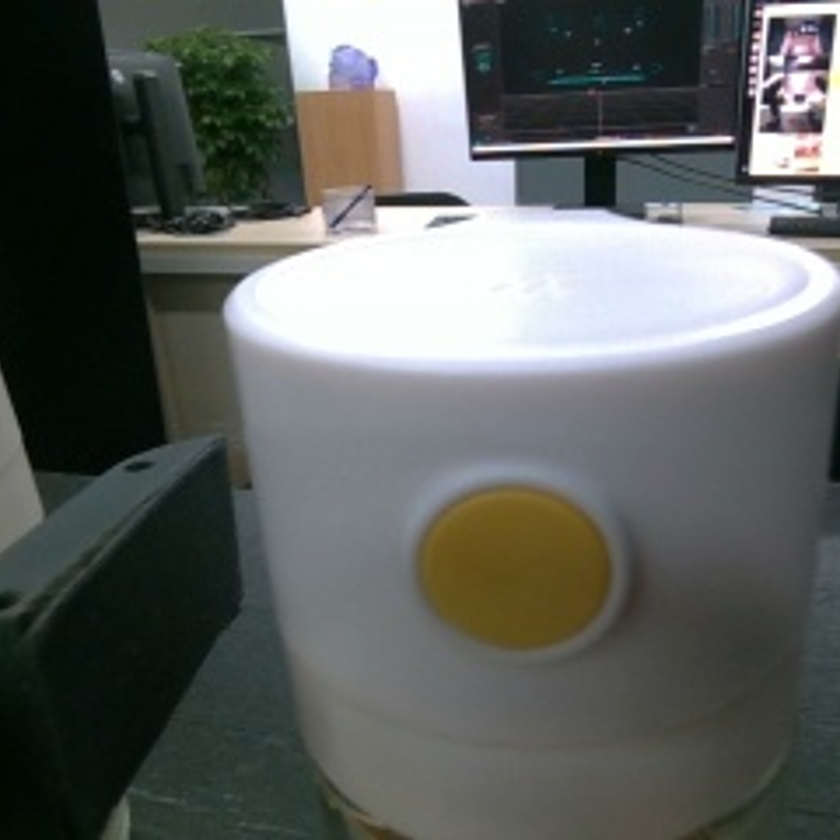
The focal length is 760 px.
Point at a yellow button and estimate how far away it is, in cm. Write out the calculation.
Position in the image: (516, 568)
Opposite edges: (418, 568), (610, 568)
Size in pixels = 610 - 418 = 192 px
True size ≈ 1.4 cm
Depth = focal length · true size / size in pixels = 760 · 1.4 / 192 = 5.5 cm
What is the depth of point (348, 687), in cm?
6.7
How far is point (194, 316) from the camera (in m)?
1.661
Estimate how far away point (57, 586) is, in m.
0.061
